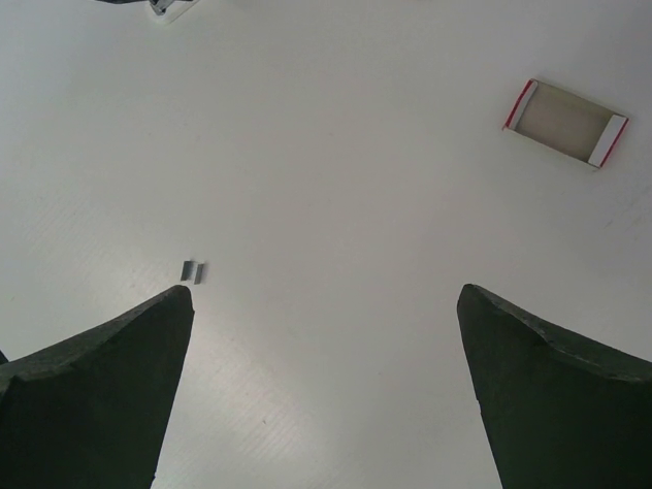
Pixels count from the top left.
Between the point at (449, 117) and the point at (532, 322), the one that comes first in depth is the point at (532, 322).
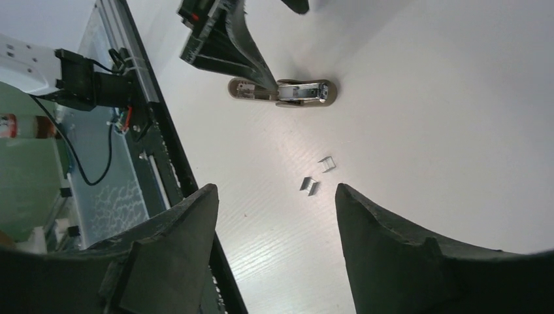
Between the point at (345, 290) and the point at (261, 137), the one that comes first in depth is the point at (345, 290).
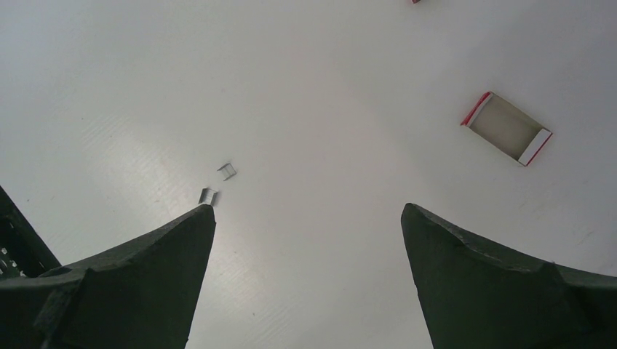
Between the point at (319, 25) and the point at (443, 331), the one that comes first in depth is the point at (443, 331).
